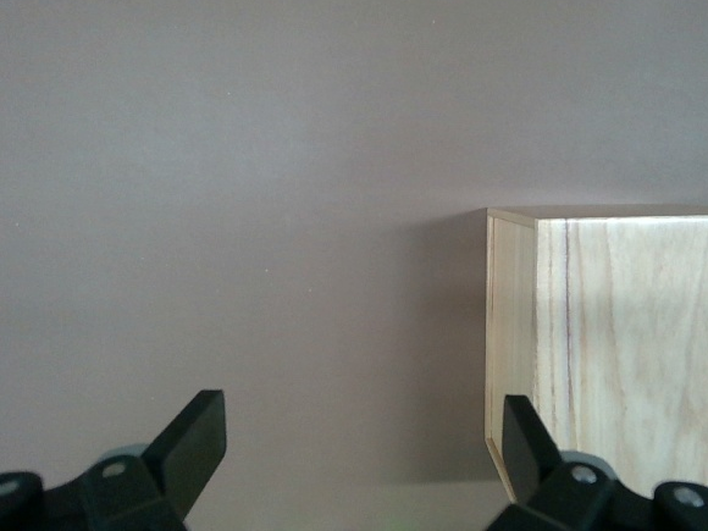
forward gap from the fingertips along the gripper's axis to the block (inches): 11.7
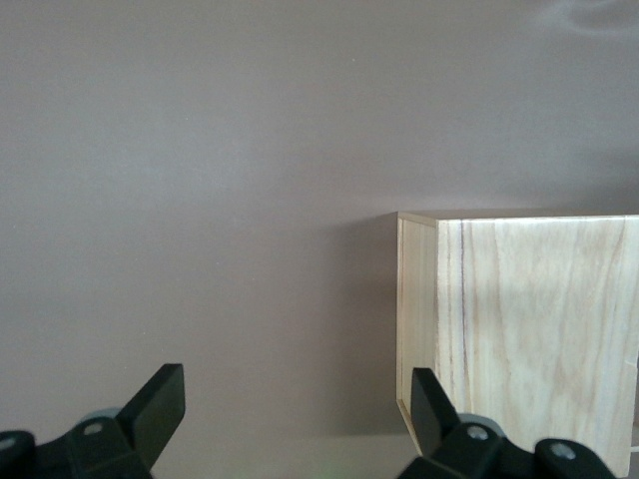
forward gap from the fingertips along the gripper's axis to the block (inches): 11.8
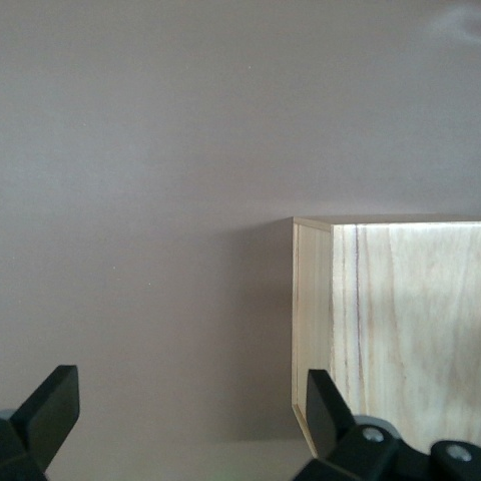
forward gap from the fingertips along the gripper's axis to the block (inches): 12.0
